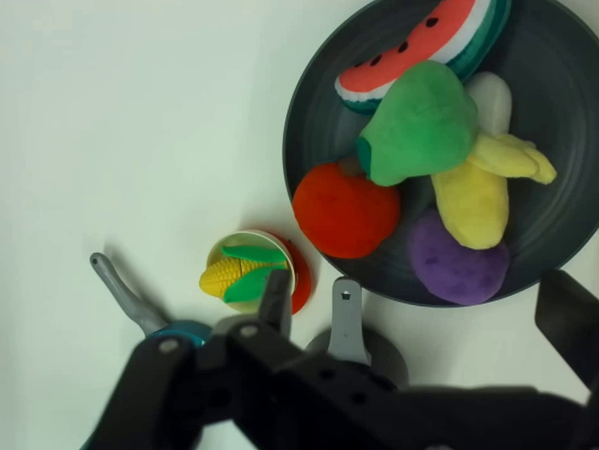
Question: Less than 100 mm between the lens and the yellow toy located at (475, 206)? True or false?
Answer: False.

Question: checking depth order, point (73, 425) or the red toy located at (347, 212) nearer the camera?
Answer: The red toy located at (347, 212) is closer.

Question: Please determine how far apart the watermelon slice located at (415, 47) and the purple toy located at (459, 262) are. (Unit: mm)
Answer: About 153 mm.

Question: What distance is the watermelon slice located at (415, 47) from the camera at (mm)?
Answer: I'd estimate 294 mm.

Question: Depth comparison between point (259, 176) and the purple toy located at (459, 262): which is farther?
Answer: I think point (259, 176).

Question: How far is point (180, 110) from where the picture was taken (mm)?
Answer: 414 mm.

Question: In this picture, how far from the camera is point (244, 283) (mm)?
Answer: Roughly 393 mm from the viewpoint.

